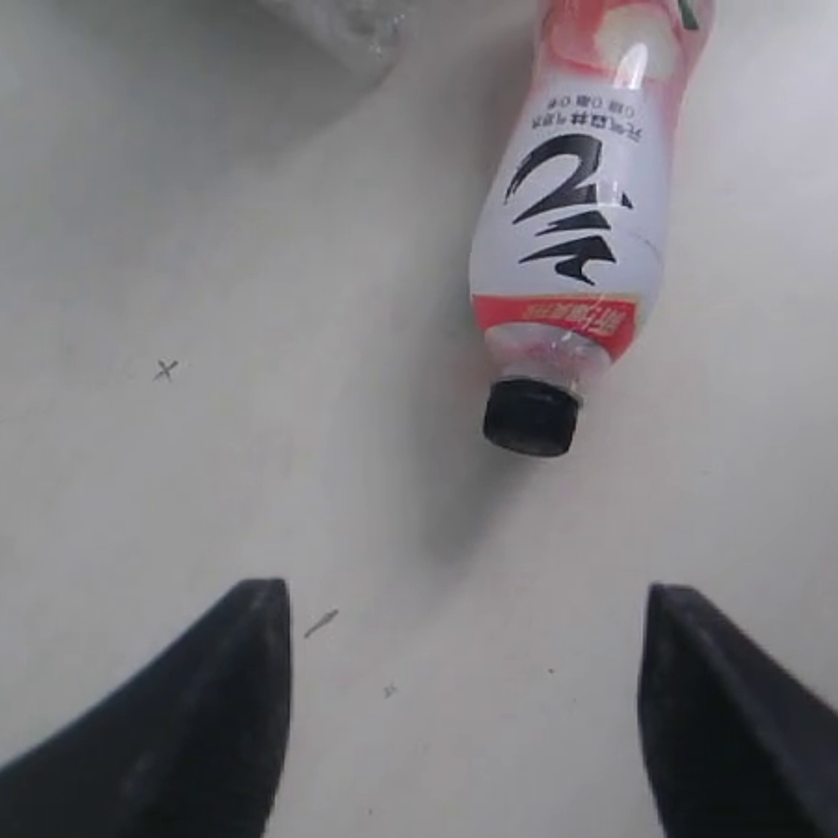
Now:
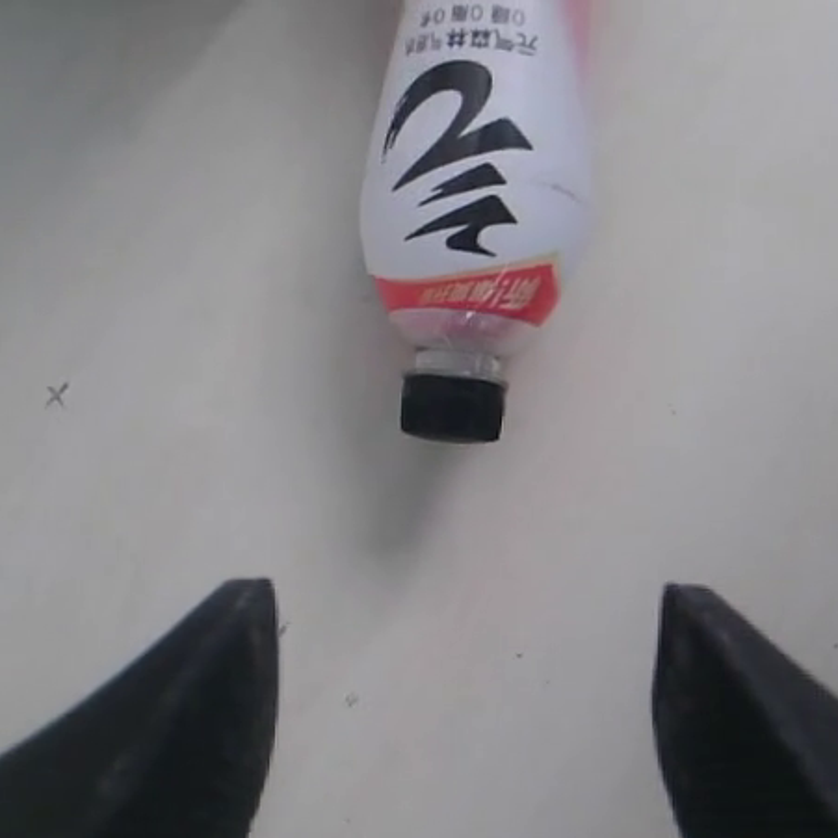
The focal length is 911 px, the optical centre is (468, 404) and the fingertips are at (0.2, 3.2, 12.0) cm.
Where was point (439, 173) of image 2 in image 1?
[555, 213]
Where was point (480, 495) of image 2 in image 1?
[535, 514]
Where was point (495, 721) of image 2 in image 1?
[519, 731]
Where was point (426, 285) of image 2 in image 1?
[531, 301]
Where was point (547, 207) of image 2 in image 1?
[639, 256]
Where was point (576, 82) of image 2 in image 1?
[666, 175]
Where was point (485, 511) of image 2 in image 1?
[536, 531]
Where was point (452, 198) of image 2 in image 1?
[564, 233]
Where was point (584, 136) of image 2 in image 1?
[667, 215]
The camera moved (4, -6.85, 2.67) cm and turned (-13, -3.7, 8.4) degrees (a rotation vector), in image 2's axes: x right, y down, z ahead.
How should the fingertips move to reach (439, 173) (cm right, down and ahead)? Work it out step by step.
In image 1: (555, 213)
Lens distortion: small
With the camera's turn undone = (555, 213) rotated by (13, 3.7, -8.4) degrees = (577, -36)
Parallax in y = -36 − 173 = -209 px
Pixels from centre = -36 − 404 = -440 px
Depth = (focal length × move down − pixels from centre × move ahead) ÷ parallax = (911 × (-6.85) − (-440) × 2.67) ÷ (-209) = (-6240.35 − (-1174.8)) ÷ (-209) = -5065.55 ÷ (-209) = 24.2 cm
Right of the camera = (x − centre x) × depth ÷ focal length = (439 − 468) × 24.2 ÷ 911 = -0.8 cm
Down from the camera = (y − centre y) × depth ÷ focal length = (173 − 404) × 24.2 ÷ 911 = -6.1 cm
Offset = (right, down, depth) − fingertips = (-0.8, -6.1, 24.2) − (0.2, 3.2, 12.0) = (-1.0, -9.3, 12.2) cm
Between the fingers? no
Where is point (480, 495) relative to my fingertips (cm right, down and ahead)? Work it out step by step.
In image 1: (535, 514)
Lens distortion: small
With the camera's turn undone = (535, 514) rotated by (13, 3.7, -8.4) degrees = (595, 292)
Parallax in y = 292 − 495 = -203 px
Pixels from centre = 292 − 404 = -112 px
Depth = (focal length × move down − pixels from centre × move ahead) ÷ parallax = (911 × (-6.85) − (-112) × 2.67) ÷ (-203) = (-6240.35 − (-299.04)) ÷ (-203) = -5941.31 ÷ (-203) = 29.3 cm
Right of the camera = (x − centre x) × depth ÷ focal length = (480 − 468) × 29.3 ÷ 911 = 0.4 cm
Down from the camera = (y − centre y) × depth ÷ focal length = (495 − 404) × 29.3 ÷ 911 = 2.9 cm
Offset = (right, down, depth) − fingertips = (0.4, 2.9, 29.3) − (0.2, 3.2, 12.0) = (0.2, -0.3, 17.3) cm
Between the fingers? no
